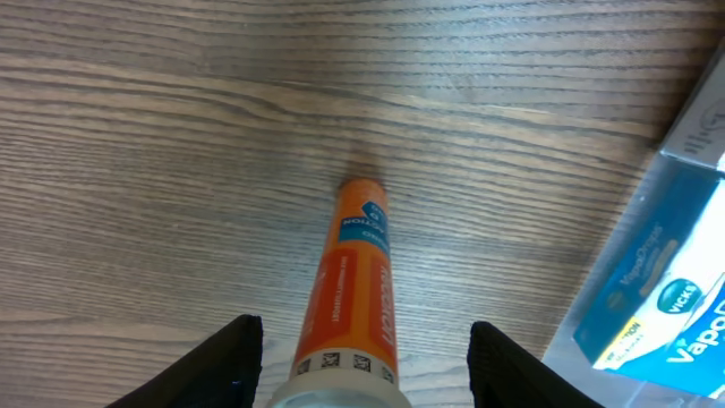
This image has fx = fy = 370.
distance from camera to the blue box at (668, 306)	7.0 inches.
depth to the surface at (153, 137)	7.6 inches.
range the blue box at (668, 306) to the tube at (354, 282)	6.6 inches.
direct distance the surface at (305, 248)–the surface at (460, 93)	4.7 inches.
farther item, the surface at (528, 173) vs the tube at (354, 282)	The surface at (528, 173).
